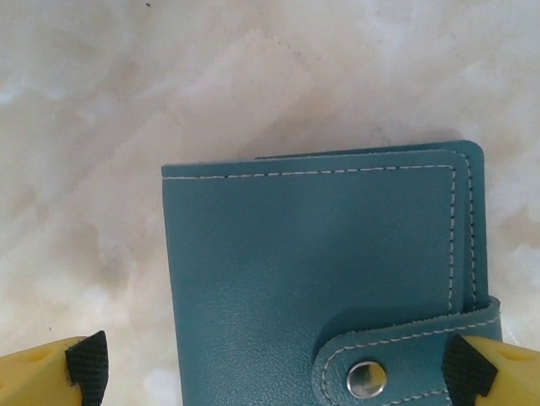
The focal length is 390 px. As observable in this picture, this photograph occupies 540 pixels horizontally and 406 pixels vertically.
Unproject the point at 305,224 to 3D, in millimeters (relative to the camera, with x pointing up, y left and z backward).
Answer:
(-5, -8, -89)

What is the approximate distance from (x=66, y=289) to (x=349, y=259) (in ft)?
0.270

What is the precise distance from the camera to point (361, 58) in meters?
0.101

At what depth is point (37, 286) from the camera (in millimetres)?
113

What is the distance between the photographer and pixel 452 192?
91mm

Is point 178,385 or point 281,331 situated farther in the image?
point 178,385

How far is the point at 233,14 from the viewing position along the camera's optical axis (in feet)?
0.335

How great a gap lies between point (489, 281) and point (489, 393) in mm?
37

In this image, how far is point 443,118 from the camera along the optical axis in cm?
10.1

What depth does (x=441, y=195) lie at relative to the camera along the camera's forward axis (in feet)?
0.297

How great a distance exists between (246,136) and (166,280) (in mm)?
47

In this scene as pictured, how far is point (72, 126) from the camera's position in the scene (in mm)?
108

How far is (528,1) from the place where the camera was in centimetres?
9.7

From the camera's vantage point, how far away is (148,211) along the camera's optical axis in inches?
4.27

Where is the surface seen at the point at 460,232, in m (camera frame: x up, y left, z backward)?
(-0.007, -0.046, -0.091)

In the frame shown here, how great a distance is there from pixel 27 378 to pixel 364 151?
87 mm

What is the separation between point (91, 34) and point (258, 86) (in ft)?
0.156

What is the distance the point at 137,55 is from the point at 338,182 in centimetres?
6.4

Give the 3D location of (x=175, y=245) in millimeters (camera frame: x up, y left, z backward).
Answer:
(-10, 22, -91)

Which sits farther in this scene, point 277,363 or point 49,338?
point 49,338
